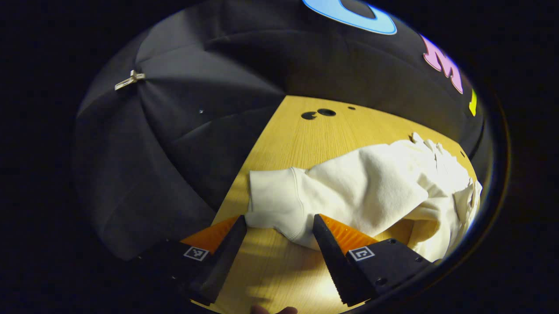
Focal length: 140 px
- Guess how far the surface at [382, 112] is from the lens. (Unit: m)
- 0.417 m
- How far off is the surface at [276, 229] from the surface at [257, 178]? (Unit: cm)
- 7.9 cm
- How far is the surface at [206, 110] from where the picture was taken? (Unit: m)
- 0.358 m
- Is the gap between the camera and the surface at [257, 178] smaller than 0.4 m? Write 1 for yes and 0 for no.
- 1
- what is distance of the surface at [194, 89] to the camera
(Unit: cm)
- 30.3 cm
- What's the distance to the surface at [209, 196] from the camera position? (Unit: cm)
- 45.4 cm
